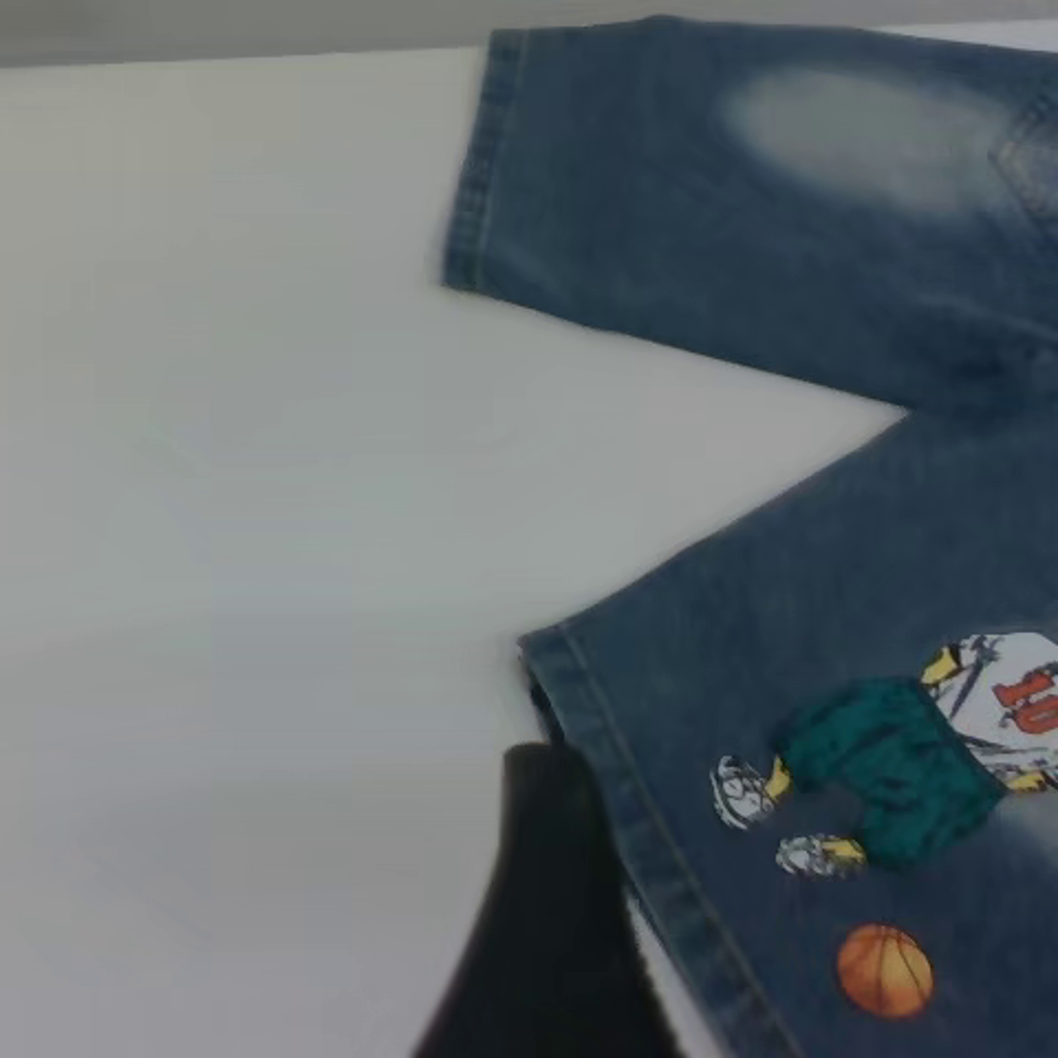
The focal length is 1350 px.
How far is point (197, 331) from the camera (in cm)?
60.1
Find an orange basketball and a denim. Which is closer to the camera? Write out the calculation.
Orange basketball: at (884, 968), depth ~ 42.8 cm
Denim: at (805, 203), depth ~ 62.8 cm
Compare the depths: 42.8 < 62.8
Answer: orange basketball
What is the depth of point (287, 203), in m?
0.649
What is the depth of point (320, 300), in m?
0.611
